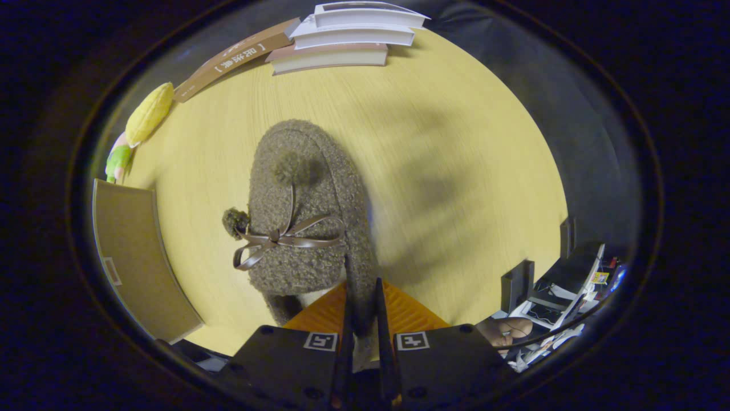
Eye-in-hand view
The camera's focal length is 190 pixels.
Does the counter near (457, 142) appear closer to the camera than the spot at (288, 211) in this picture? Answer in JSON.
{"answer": false}

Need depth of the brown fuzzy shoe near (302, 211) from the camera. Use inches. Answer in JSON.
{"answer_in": 3.7}

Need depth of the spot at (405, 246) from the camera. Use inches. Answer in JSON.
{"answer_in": 6.6}

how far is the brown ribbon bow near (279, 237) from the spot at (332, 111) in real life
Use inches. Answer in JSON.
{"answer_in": 6.7}

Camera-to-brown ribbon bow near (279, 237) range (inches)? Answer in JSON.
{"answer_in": 3.4}

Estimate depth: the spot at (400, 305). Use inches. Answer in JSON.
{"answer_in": 3.9}

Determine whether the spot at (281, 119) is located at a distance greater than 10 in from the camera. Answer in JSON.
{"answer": false}

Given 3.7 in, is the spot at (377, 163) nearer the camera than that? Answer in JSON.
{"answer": false}

